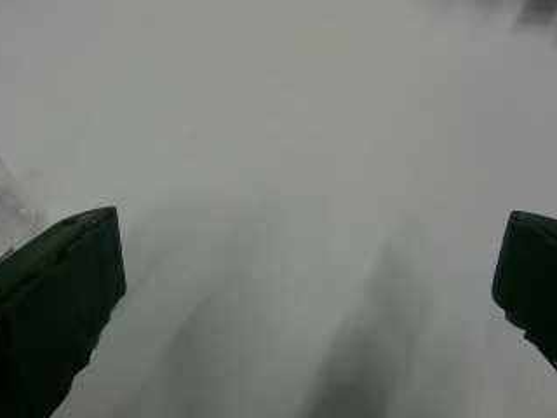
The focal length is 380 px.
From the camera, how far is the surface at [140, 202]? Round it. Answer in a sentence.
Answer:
In camera coordinates, the surface at [140, 202] has a depth of 14 centimetres.
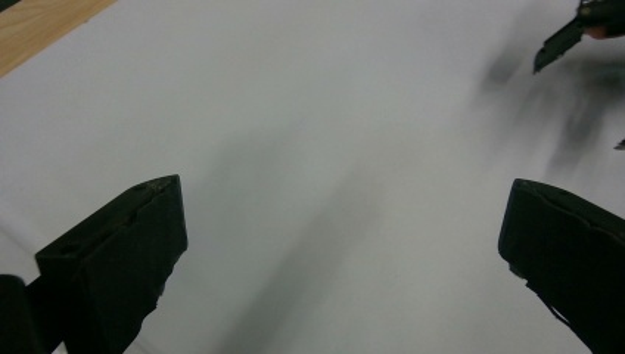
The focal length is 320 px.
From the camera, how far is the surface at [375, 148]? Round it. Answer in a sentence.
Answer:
In camera coordinates, the surface at [375, 148] has a depth of 26 centimetres.
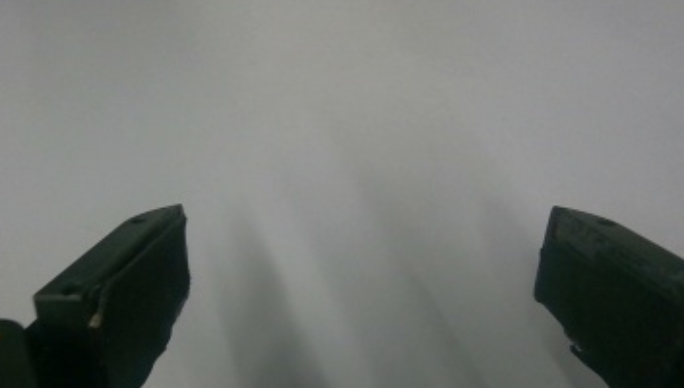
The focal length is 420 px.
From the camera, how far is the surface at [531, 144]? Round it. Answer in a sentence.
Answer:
In camera coordinates, the surface at [531, 144] has a depth of 16 centimetres.
